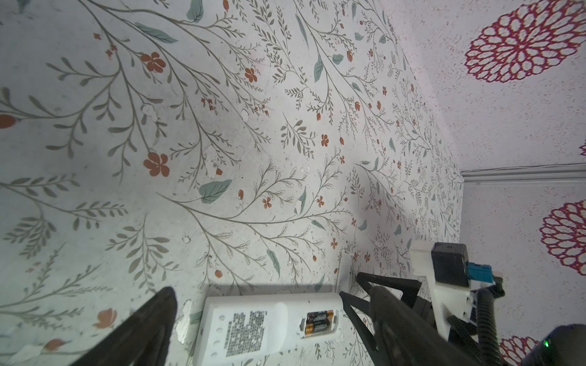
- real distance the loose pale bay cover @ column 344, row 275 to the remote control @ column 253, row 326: 16.5 cm
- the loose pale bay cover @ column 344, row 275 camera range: 30.0 cm
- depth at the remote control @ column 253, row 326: 18.6 cm
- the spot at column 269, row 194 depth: 22.5 cm
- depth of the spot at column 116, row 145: 14.6 cm
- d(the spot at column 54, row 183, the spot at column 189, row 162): 8.2 cm
